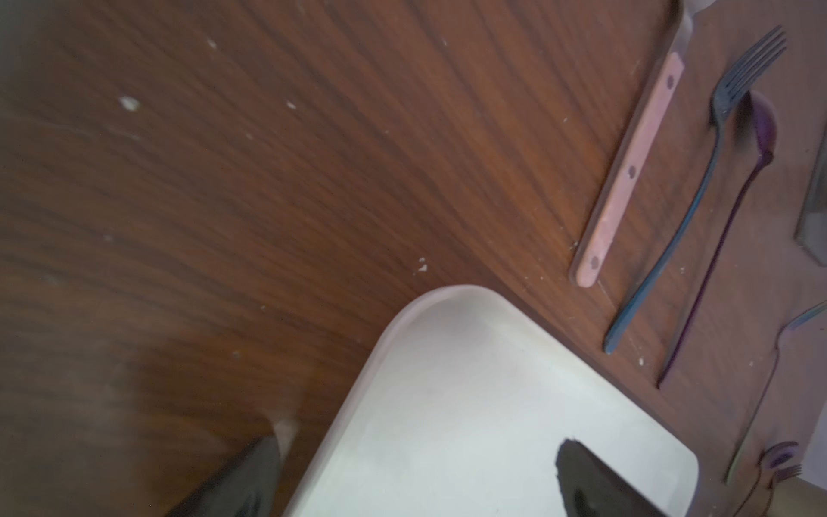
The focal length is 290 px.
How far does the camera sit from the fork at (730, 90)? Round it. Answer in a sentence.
The picture puts the fork at (730, 90) at a depth of 20 cm.
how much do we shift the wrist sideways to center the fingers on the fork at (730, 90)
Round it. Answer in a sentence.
Centering the tool tip on the fork at (730, 90) calls for a sideways translation of 22 cm right.
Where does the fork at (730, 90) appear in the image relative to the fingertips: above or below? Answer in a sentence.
The fork at (730, 90) appears above the fingertips in the image.
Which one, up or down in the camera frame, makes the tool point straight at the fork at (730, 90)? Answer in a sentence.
Going by the hand-eye camera, the hand must shift toward the fork at (730, 90) up.
